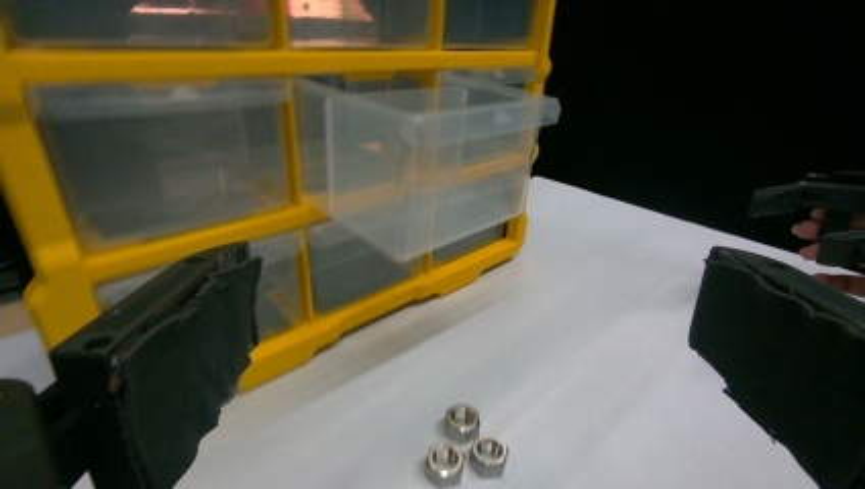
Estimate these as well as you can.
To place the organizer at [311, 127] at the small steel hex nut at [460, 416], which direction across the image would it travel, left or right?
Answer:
Right
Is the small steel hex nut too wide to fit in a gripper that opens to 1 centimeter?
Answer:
Yes
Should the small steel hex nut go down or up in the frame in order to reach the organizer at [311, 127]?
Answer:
Up
